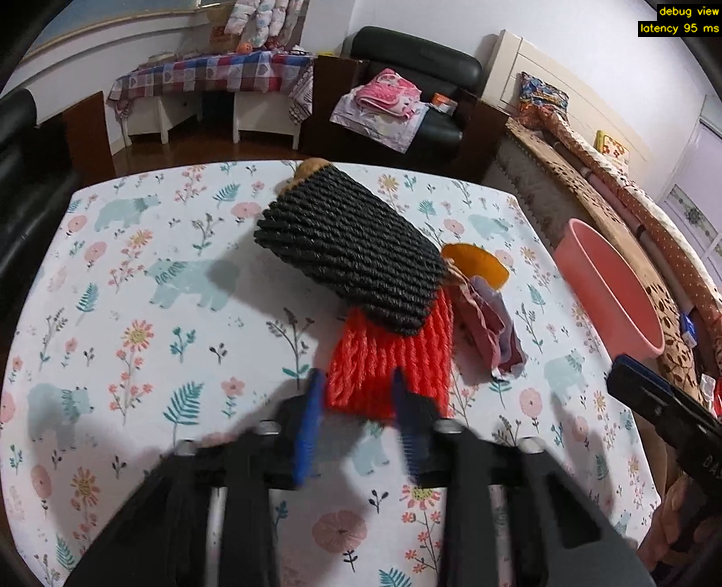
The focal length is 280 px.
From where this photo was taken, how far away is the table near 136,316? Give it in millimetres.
Roughly 123 mm
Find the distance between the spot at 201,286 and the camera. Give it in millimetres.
Roughly 145 mm
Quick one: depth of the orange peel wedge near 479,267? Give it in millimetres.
Roughly 176 mm
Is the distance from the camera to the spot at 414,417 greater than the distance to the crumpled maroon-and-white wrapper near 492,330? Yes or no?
No
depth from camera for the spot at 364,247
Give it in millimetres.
Roughly 134 mm
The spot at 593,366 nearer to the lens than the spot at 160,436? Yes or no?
No
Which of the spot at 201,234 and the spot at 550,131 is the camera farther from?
The spot at 550,131
